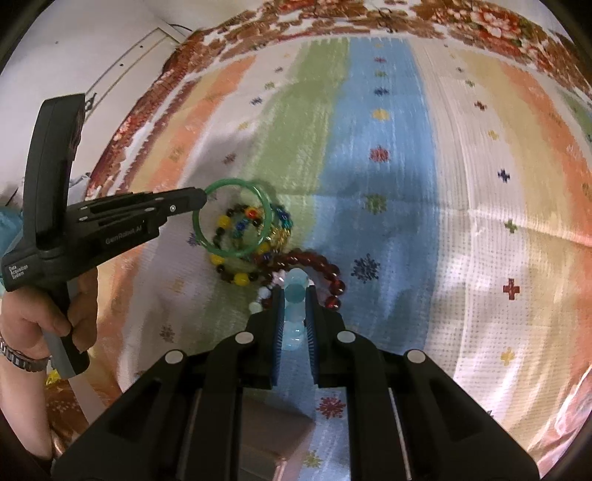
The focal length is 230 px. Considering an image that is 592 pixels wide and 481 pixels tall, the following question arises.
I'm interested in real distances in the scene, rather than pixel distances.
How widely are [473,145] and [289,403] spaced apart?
1.031 feet

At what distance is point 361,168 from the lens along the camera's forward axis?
0.211 metres

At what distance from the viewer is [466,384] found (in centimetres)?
11.2

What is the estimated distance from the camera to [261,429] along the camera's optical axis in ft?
0.491

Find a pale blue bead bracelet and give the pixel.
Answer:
(295, 300)

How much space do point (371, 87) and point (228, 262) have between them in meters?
0.293

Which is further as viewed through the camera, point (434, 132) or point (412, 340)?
point (434, 132)

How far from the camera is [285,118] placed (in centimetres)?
27.6

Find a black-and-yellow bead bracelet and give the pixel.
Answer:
(236, 275)

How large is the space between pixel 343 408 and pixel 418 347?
0.246 feet

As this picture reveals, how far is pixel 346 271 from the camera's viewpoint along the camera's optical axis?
0.184 m

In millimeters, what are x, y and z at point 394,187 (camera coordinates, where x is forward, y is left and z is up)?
(193, -91, 48)

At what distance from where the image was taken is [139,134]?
1.567 feet

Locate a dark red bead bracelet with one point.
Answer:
(325, 268)

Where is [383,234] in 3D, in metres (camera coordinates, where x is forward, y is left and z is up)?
(0.182, -0.074, 0.005)

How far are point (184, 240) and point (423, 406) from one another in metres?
0.278

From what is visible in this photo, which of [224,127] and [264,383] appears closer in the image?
[264,383]

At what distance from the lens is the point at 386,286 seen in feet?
0.548

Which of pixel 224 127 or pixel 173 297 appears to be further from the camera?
pixel 224 127

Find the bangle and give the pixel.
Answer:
(258,248)

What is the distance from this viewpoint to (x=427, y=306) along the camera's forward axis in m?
0.150
